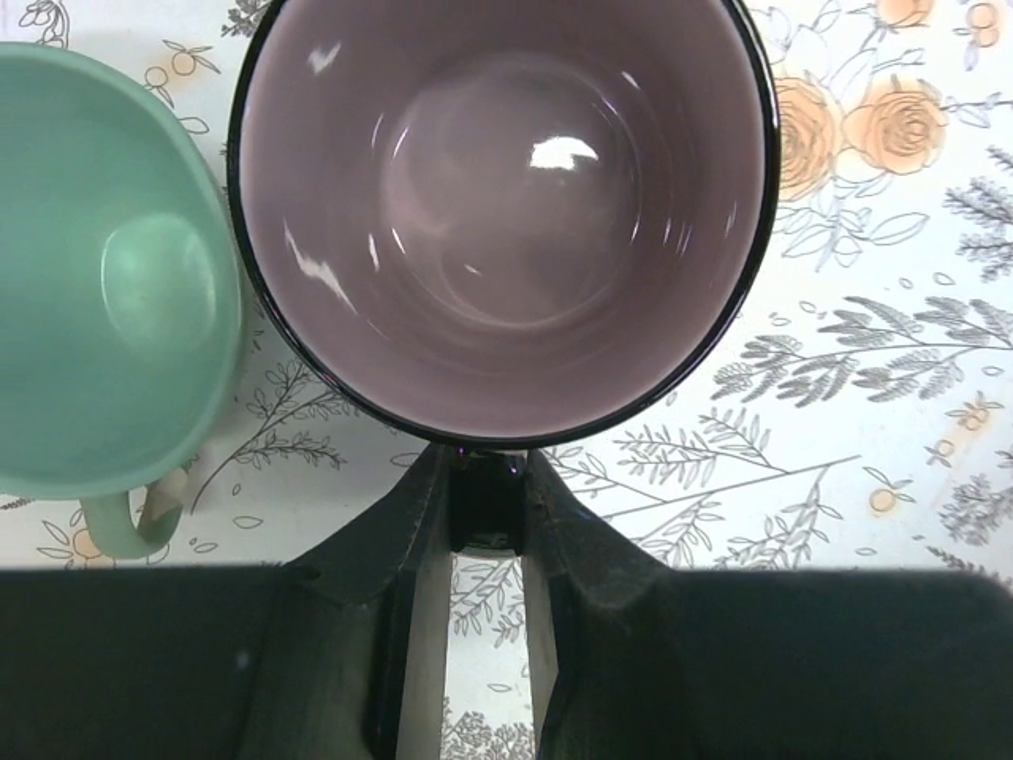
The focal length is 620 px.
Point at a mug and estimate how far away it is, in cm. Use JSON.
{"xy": [504, 205], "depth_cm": 13.6}
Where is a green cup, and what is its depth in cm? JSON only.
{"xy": [121, 285], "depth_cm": 18.5}
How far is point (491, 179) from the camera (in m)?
0.135
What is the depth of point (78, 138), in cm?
14.9
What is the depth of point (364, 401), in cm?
10.8
